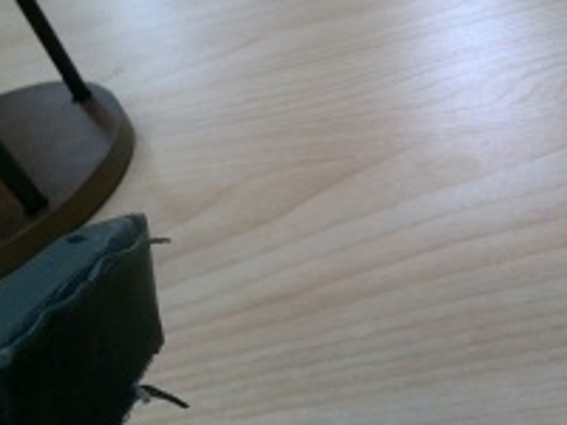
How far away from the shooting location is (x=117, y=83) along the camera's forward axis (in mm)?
288

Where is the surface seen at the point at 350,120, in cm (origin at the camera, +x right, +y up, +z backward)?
(2.4, 3.2, -21.5)

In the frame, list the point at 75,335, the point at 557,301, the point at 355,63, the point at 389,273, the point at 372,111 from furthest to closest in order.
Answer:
the point at 355,63
the point at 372,111
the point at 389,273
the point at 557,301
the point at 75,335

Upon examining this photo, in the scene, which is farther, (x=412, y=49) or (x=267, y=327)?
(x=412, y=49)

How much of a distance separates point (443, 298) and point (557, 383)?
35 millimetres

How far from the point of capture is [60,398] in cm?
7.1

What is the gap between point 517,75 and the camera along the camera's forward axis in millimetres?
205

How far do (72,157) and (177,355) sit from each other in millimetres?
96

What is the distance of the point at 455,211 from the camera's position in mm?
170

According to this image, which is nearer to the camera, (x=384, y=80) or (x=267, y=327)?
(x=267, y=327)

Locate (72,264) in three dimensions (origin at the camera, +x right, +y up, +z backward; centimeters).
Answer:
(-2.5, -0.6, -8.0)

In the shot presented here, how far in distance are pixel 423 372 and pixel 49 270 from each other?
89mm

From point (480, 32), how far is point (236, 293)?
140 millimetres

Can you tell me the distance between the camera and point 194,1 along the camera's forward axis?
33.2 centimetres

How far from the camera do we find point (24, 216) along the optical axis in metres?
0.211

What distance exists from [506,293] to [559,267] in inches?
0.61

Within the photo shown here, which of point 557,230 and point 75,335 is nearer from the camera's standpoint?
point 75,335

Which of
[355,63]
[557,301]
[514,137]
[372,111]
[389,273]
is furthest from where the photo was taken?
[355,63]

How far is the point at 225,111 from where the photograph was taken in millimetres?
244

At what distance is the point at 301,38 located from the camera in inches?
10.56

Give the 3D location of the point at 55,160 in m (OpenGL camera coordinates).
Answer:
(-0.078, 0.019, -0.231)

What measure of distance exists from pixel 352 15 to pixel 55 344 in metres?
0.231

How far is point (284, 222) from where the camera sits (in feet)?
0.617
